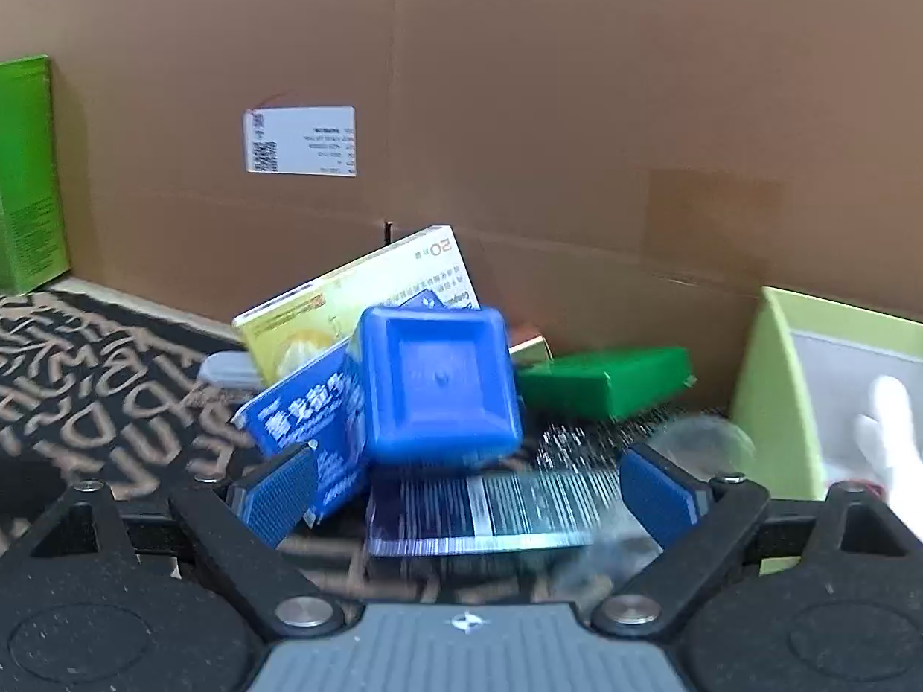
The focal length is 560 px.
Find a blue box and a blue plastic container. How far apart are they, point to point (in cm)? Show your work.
Blue box: at (310, 421), depth ≈ 21.9 cm
Blue plastic container: at (437, 385), depth ≈ 18.6 cm
Difference across the image ≈ 5.8 cm
Depth difference = 21.9 − 18.6 = 3.3 cm
Straight-line distance = √(difference across the image² + depth difference²) = √(5.8² + 3.3²) = 6.7 cm
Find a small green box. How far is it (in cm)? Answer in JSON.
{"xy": [604, 381], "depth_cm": 22.4}
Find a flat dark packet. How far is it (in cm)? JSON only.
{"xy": [481, 512], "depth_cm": 20.3}
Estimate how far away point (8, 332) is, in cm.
32.1
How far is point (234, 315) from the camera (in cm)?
37.5
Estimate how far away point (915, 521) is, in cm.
15.1
